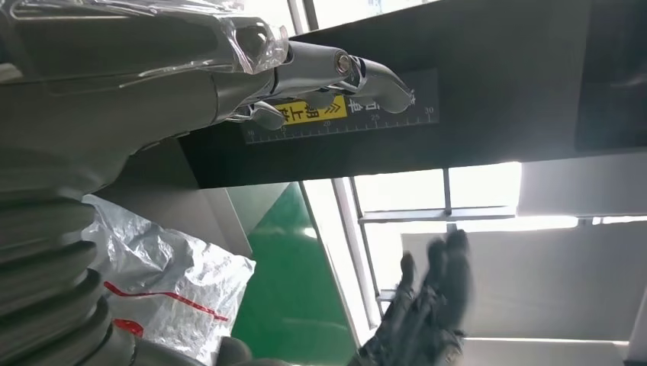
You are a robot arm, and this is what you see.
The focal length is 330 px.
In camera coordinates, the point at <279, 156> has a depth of 349 millimeters.
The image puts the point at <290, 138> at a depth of 334 millimeters.
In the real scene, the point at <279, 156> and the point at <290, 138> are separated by 26 millimeters, point to point.
